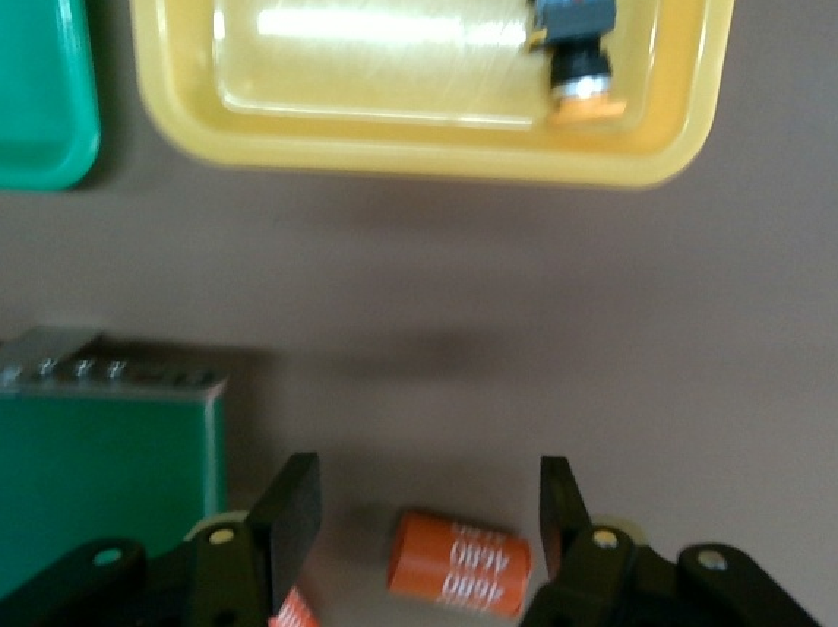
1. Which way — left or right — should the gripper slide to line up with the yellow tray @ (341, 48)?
left
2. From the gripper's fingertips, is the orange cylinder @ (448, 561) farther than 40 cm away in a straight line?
No
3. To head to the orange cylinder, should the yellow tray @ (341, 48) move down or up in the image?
down
